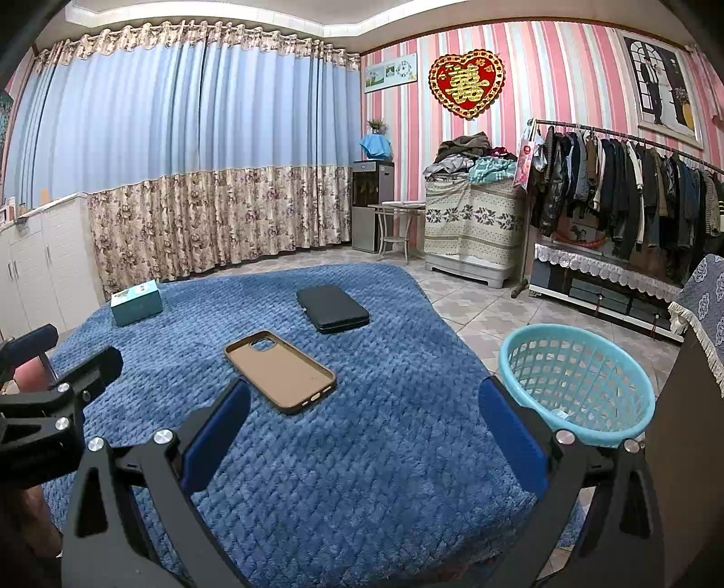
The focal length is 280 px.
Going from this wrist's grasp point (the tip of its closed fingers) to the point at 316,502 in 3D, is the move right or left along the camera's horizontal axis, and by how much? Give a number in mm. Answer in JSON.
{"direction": "left", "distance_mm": 34}

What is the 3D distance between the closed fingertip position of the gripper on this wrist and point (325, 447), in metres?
0.12

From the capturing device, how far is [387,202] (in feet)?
9.03

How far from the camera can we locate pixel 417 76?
2260 millimetres

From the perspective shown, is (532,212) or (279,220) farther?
(279,220)

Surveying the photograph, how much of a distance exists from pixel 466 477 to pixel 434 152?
9.504 feet

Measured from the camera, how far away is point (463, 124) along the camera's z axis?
2173 millimetres

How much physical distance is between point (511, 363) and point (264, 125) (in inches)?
112.07

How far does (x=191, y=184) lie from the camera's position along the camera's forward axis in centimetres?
194.1

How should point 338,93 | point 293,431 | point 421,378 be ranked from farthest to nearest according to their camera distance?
point 338,93, point 421,378, point 293,431

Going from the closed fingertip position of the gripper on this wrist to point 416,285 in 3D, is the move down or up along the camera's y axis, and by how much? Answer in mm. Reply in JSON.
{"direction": "up", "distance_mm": 62}

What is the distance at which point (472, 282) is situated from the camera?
2109 millimetres

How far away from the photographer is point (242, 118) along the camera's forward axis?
205.6 cm

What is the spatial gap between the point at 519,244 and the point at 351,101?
2.53m

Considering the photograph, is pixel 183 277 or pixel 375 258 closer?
pixel 183 277

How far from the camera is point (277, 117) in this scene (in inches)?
90.22

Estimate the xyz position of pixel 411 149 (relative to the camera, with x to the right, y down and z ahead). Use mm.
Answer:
(520, -1590, 2668)

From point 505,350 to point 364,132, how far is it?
334.5 cm

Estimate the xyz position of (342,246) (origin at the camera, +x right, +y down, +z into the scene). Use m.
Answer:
(-0.253, -0.617, 3.351)

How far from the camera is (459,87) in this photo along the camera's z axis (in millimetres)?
2029

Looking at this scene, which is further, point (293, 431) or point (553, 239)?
point (553, 239)

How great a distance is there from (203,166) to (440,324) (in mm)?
2497

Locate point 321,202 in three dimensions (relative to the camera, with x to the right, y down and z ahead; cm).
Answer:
(-45.7, -105.1, 295.6)

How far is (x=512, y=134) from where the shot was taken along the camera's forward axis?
1879 mm

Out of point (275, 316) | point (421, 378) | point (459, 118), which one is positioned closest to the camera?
point (421, 378)

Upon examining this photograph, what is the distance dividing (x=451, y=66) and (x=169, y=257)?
127.91 inches

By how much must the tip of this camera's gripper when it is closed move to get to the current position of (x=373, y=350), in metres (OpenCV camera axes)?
(0.012, 0.031, 0.217)
